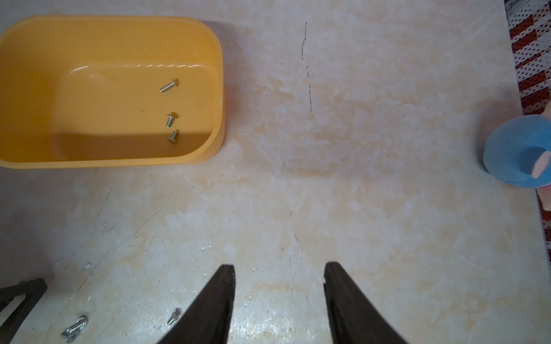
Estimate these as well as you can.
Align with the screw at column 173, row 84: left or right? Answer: The answer is left.
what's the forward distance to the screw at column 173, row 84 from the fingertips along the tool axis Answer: 23.5 centimetres in the pointing direction.
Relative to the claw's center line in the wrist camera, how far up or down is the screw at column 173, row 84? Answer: 6.7 centimetres up relative to the gripper axis.
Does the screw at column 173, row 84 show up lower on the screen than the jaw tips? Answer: No.
